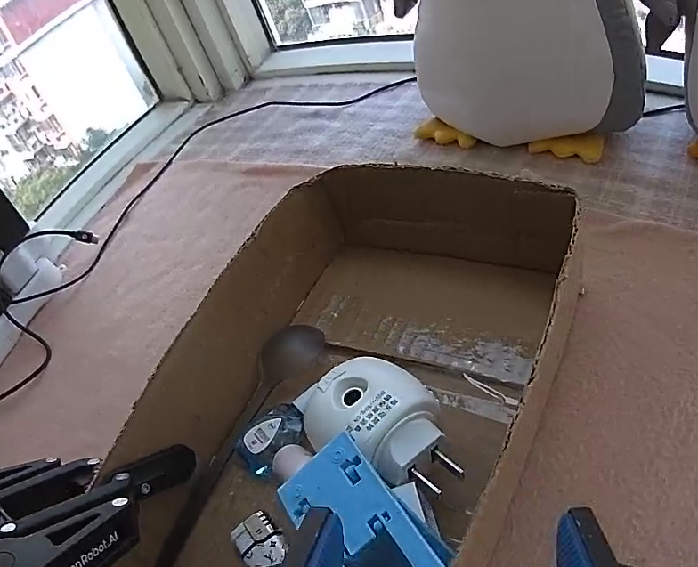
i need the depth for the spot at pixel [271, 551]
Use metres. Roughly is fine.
0.22 m from the camera.
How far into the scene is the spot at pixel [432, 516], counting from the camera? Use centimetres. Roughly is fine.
Maybe 20 cm.
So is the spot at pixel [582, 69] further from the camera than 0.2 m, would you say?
Yes.
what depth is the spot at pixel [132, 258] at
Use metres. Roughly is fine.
About 0.47 m from the camera.
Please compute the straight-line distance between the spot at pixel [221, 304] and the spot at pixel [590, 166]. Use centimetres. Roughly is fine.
Estimated: 26 cm.
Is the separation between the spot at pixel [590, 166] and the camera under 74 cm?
Yes.
